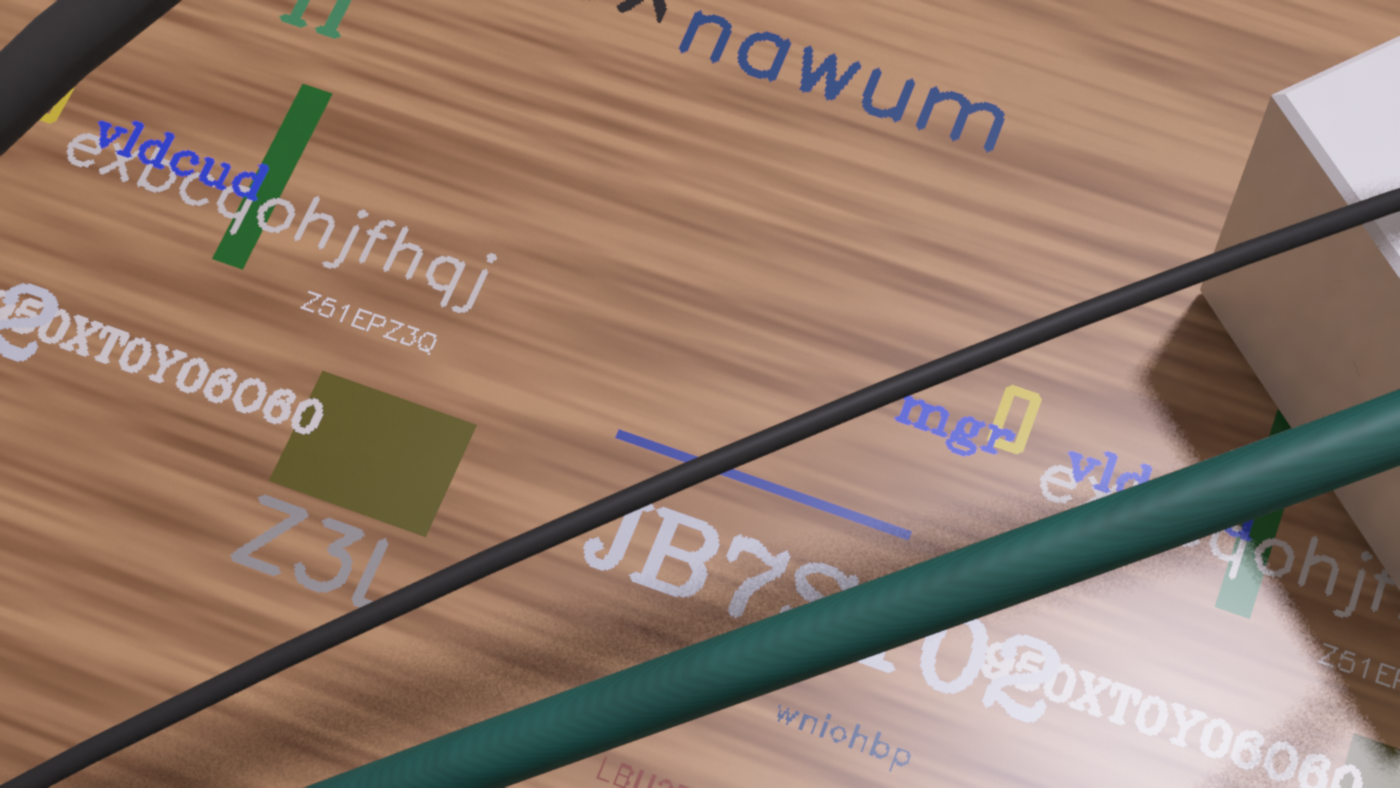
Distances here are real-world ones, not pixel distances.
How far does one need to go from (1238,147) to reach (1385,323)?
12.0 centimetres

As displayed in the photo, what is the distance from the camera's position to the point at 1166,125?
703 millimetres

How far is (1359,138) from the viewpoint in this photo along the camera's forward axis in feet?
1.93

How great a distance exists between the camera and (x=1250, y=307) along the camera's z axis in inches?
25.80

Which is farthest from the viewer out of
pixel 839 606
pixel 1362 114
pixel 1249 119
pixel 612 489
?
pixel 1249 119

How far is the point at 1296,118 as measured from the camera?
591 mm

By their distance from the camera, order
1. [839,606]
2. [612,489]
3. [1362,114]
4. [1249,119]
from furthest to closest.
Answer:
1. [1249,119]
2. [612,489]
3. [1362,114]
4. [839,606]

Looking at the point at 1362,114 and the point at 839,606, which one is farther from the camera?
the point at 1362,114

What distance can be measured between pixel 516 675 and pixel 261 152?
16.0 cm

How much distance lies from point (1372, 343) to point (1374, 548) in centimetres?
6.9

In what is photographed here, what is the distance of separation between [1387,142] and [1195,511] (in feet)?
0.76

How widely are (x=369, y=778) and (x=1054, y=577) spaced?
0.11 m

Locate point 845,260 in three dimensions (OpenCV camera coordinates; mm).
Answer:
(37, -34, 686)

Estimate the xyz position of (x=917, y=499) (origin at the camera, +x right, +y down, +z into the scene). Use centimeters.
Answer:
(5.3, 2.6, 65.8)

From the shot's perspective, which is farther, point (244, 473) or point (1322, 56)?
point (1322, 56)

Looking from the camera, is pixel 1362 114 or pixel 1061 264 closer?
pixel 1362 114

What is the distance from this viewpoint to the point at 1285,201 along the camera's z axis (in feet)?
2.01

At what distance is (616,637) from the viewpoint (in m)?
0.64

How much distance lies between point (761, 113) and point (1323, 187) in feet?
0.55

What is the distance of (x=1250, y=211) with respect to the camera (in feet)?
2.07

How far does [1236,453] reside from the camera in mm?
386

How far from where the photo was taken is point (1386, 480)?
626 mm

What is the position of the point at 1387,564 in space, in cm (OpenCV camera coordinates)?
(16.6, 4.1, 64.6)
